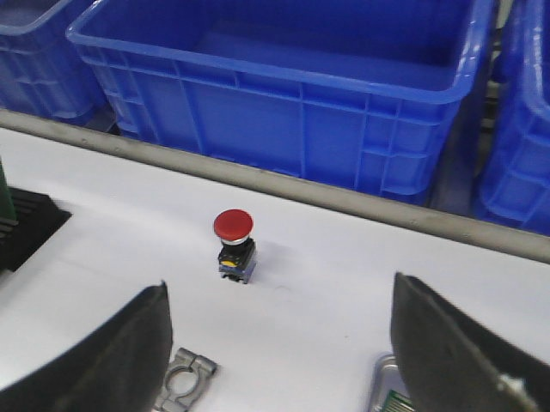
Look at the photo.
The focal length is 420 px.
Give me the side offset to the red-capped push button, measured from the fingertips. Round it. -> left: 4 cm
